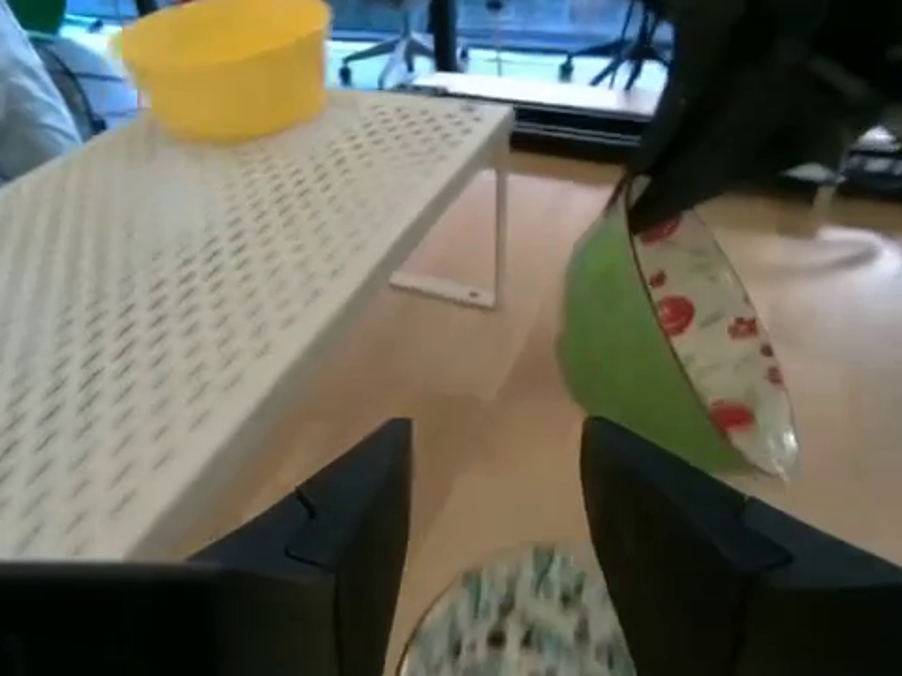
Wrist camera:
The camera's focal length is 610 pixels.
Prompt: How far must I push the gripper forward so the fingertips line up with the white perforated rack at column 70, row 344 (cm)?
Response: 10.6 centimeters

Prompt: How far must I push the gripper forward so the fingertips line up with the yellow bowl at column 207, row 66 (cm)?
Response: 21.8 centimeters

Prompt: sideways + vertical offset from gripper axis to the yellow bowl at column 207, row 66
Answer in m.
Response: 0.116 meters to the left, then 0.082 meters up

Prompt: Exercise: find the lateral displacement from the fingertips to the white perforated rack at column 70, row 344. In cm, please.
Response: 13.8 centimeters to the left

